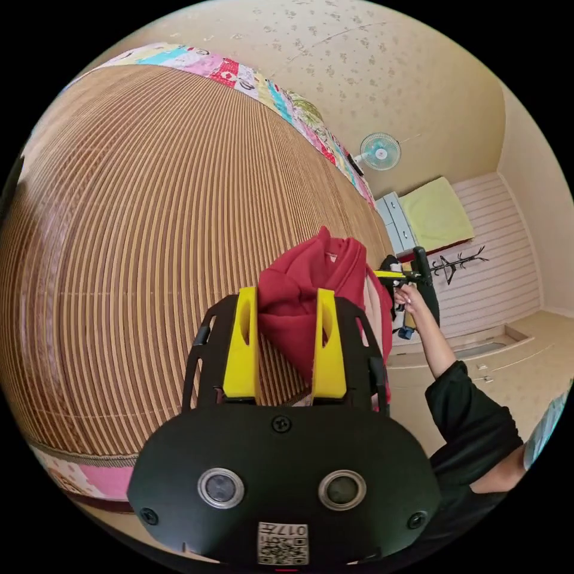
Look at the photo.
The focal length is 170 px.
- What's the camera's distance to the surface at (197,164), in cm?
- around 21.5 cm
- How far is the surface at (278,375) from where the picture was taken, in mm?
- around 236 mm
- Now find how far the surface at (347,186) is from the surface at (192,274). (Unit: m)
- around 1.144 m
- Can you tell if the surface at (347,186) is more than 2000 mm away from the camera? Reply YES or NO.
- NO
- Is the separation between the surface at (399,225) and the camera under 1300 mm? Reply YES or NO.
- NO
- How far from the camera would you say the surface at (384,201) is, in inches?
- around 94.8 in
